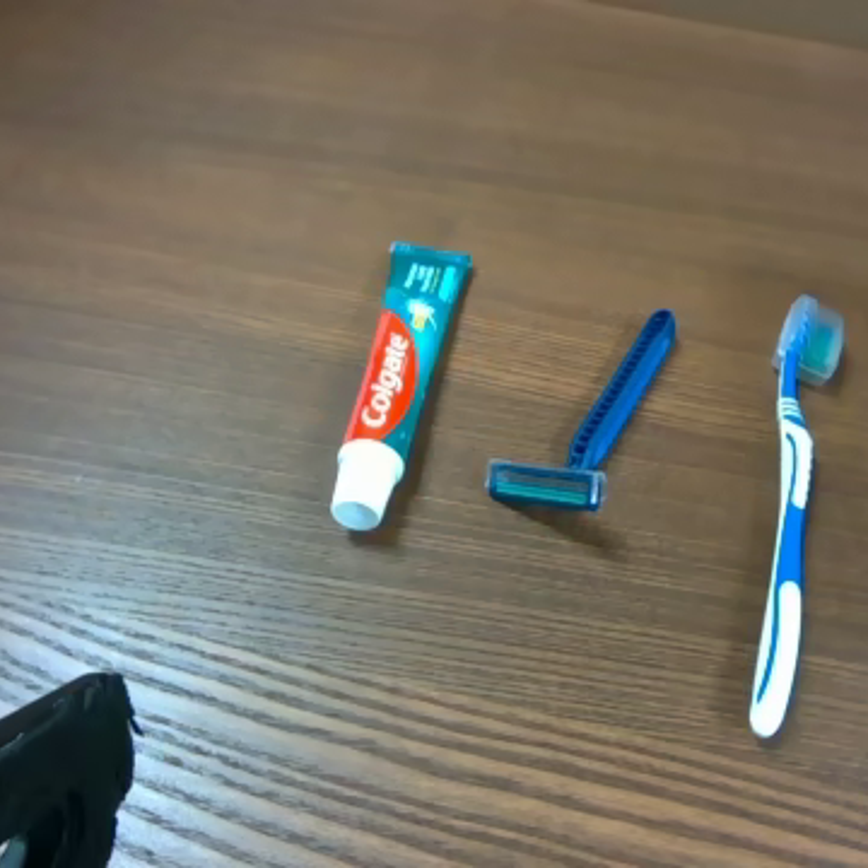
Would the hand remain short of the toothpaste tube located at (394, 382) following a 43 cm forward move along its axis?
=> no
By how much, and which way, is the toothpaste tube located at (394, 382) off to the side of the gripper? (in centimetres)
=> left by 4.1 cm
What is the remaining forward travel for the fingers to reach the blue toothbrush located at (789, 519)? (in centimetres)
=> 14.9 cm
How much does the wrist need to advance for the fingertips to be even with the blue razor located at (596, 435)? (in centimetres)
=> 18.0 cm
